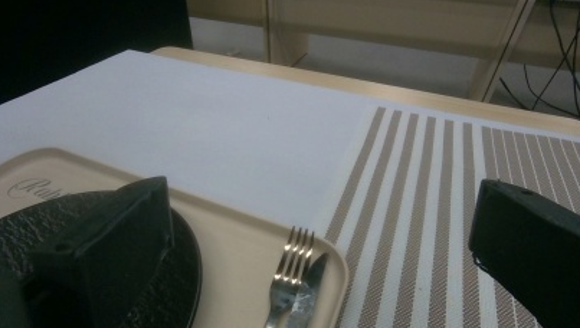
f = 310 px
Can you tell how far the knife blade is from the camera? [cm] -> Estimated at 23.4 centimeters.
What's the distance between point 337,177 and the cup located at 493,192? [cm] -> The camera can't see the cup from here.
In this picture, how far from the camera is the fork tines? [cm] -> About 26.2 centimeters from the camera.
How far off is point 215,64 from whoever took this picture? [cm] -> Its depth is about 58.5 centimeters.
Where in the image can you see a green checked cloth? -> I can't spot any green checked cloth.
